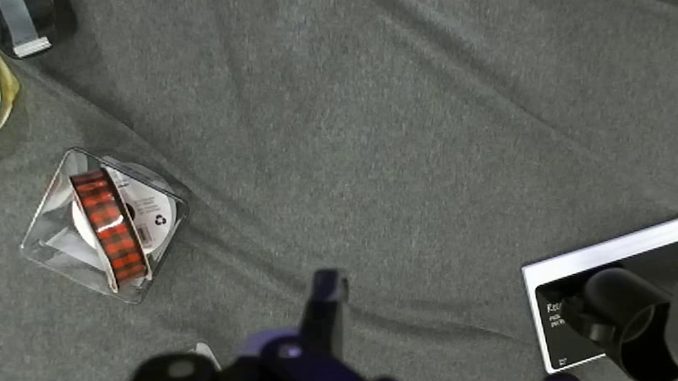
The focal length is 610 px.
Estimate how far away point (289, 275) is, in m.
0.59
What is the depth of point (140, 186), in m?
0.52
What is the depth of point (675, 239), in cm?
62.1
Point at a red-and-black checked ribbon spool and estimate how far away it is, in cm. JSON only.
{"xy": [97, 194], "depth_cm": 43.8}
